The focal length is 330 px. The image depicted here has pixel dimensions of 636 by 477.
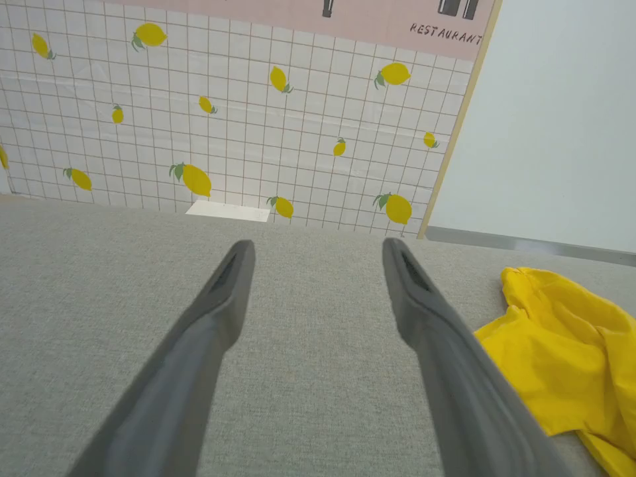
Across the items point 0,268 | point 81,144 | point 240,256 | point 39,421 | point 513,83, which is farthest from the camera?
point 513,83

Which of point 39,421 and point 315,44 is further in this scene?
point 315,44

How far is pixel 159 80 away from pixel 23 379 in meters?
0.773

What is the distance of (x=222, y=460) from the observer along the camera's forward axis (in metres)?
0.175

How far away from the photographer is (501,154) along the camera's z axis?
1071 mm

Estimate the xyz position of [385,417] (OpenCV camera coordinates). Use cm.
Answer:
(4.3, 11.5, 21.2)

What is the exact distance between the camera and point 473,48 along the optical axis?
29.64 inches

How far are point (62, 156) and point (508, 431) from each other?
1.116m

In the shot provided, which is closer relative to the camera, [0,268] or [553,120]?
[0,268]

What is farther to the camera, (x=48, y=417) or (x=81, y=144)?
(x=81, y=144)

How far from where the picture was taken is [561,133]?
1.038 meters

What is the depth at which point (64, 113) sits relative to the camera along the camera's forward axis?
0.790 metres

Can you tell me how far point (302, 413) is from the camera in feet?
0.672

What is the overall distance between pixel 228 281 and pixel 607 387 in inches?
11.21

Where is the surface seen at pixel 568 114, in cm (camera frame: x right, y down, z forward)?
(78.5, -39.1, 100.6)

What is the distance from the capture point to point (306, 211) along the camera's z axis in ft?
3.126

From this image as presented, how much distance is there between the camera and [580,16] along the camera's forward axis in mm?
865

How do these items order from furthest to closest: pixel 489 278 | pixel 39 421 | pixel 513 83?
pixel 513 83 → pixel 489 278 → pixel 39 421

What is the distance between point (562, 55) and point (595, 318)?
1.009m

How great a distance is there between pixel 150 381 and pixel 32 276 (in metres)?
0.298

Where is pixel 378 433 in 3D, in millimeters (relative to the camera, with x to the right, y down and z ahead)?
(37, 120, 202)

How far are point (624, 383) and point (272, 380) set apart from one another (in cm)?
23.7

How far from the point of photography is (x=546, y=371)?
0.238 metres
